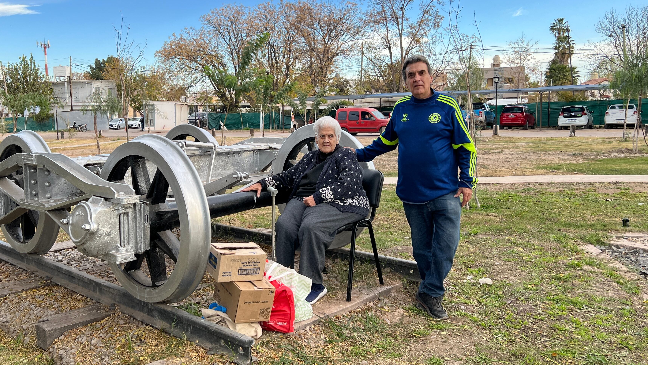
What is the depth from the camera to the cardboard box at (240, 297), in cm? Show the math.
Edges: (213, 296), (274, 296)
Physical size across the view ≈ 36.1 cm
Size in the image = 274 − 213 = 61 px
Focal length ≈ 520 px
Depth = focal length × physical size / size in the image = 520 × 36.1 / 61 = 307.7 cm
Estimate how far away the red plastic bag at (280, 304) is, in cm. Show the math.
Edges: (276, 280), (269, 330)
Physical size across the view ≈ 31.5 cm
Size in the image = √((276 − 269)² + (330 − 280)²) = 50 px
Depth = focal length × physical size / size in the image = 520 × 31.5 / 50 = 327.6 cm
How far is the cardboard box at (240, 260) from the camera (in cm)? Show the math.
Edges: (207, 262), (265, 261)
Physical size across the view ≈ 35.4 cm
Size in the image = √((265 − 207)² + (262 − 261)²) = 58 px
Depth = focal length × physical size / size in the image = 520 × 35.4 / 58 = 317.4 cm
